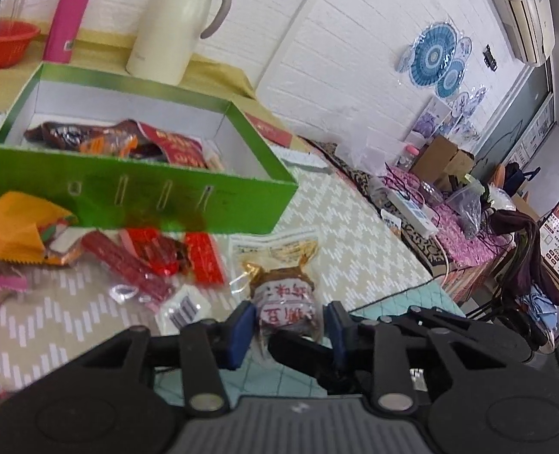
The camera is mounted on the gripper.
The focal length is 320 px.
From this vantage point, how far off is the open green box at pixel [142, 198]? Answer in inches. About 9.3 in.
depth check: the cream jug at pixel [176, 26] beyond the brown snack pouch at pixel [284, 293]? Yes.
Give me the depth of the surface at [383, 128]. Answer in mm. About 1258 mm.
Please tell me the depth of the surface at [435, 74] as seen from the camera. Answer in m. About 1.170 m.
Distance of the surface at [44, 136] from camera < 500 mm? Yes.
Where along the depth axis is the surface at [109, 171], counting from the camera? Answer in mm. About 205 mm.
